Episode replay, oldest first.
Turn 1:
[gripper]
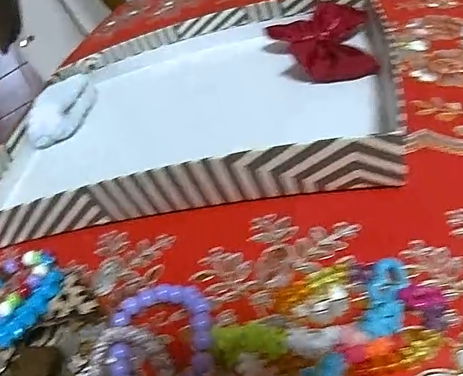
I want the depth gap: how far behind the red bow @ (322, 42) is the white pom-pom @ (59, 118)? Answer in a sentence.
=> The offset in depth of the white pom-pom @ (59, 118) relative to the red bow @ (322, 42) is 2.0 inches.
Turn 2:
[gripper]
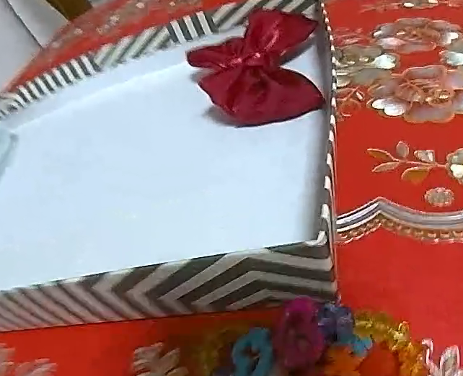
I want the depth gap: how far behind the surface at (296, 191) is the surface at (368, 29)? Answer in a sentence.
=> Along the optical axis, the surface at (368, 29) is offset behind the surface at (296, 191) by 4.0 inches.
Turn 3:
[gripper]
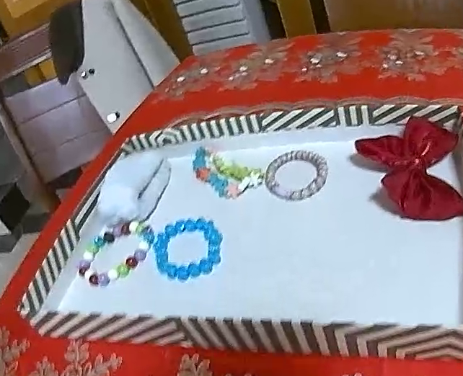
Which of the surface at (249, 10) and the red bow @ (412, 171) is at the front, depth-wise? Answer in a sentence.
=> Checking the surface at (249, 10) against the red bow @ (412, 171), the one with less depth is the red bow @ (412, 171).
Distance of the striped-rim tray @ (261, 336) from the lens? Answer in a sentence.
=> Relative to the camera, the striped-rim tray @ (261, 336) sits at a depth of 9.3 inches.
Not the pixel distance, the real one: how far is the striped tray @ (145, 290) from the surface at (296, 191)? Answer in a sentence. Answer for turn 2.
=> Taking depth into account, the striped tray @ (145, 290) and the surface at (296, 191) are 3.2 inches apart.
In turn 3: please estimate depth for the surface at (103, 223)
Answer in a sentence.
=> The z-distance from the camera to the surface at (103, 223) is 16.2 inches.
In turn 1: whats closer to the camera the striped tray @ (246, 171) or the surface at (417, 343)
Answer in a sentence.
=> Between the striped tray @ (246, 171) and the surface at (417, 343), the one more in the foreground is the surface at (417, 343).
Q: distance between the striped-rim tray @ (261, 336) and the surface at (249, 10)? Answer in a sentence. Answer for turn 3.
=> Measured in 3D, the distance from the striped-rim tray @ (261, 336) to the surface at (249, 10) is 44.4 inches.
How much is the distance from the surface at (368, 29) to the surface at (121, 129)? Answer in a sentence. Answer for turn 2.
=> Measured point to point, the surface at (368, 29) and the surface at (121, 129) are 7.3 inches apart.
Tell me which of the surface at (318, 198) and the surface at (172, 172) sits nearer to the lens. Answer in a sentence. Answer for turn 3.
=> From the camera's viewpoint, the closer of the surface at (318, 198) and the surface at (172, 172) is the surface at (318, 198).
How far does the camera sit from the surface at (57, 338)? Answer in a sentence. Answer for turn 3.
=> The distance from the camera to the surface at (57, 338) comes out to 12.6 inches.
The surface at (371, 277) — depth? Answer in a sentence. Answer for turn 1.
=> Along the camera's viewing axis, the surface at (371, 277) is 7.5 inches out.
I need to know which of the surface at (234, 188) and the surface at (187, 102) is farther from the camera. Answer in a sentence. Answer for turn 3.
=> Of the surface at (234, 188) and the surface at (187, 102), the one with the larger depth is the surface at (187, 102).
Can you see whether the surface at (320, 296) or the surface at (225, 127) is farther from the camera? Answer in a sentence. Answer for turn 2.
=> Of the surface at (320, 296) and the surface at (225, 127), the camera is farther from the surface at (225, 127).
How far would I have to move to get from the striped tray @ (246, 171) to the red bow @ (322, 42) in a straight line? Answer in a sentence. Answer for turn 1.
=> Going straight from the striped tray @ (246, 171) to the red bow @ (322, 42) covers 6.1 inches.
